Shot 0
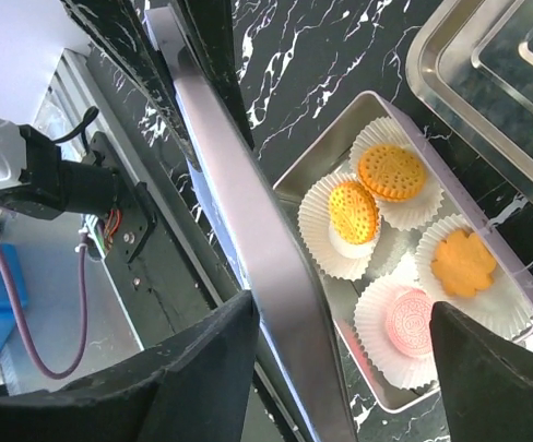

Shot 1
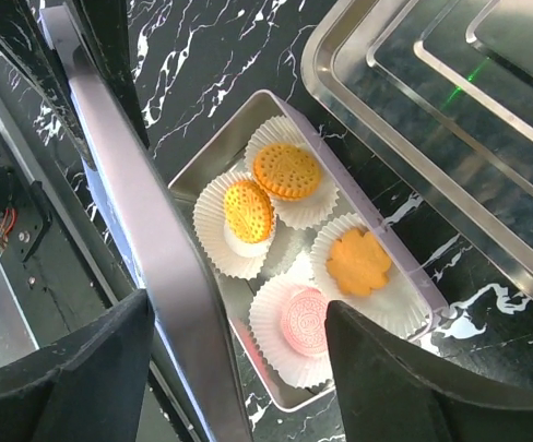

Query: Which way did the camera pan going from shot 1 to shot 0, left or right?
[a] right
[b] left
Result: [b]
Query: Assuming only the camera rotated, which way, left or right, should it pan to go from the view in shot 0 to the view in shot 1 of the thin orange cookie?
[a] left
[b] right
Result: [b]
